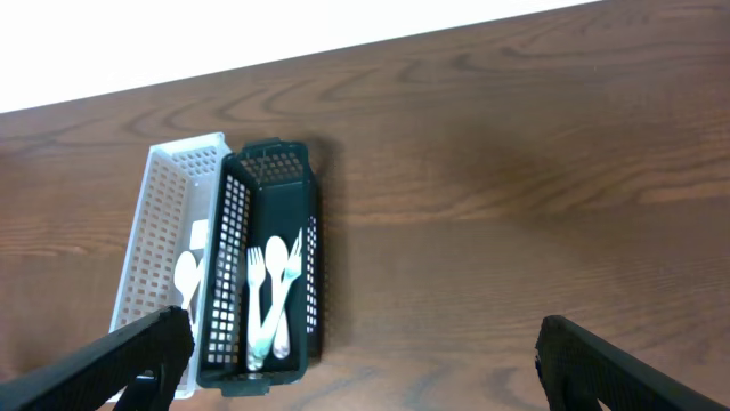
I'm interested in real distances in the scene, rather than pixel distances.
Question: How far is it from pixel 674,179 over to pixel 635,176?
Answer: About 41 millimeters.

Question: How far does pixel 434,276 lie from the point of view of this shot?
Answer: Maybe 469 millimeters.

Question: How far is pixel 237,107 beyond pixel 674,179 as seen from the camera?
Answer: I'd say 217 millimeters.

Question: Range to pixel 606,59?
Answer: I'd estimate 538 millimeters.

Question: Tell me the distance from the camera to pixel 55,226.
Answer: It's 651 millimeters away.

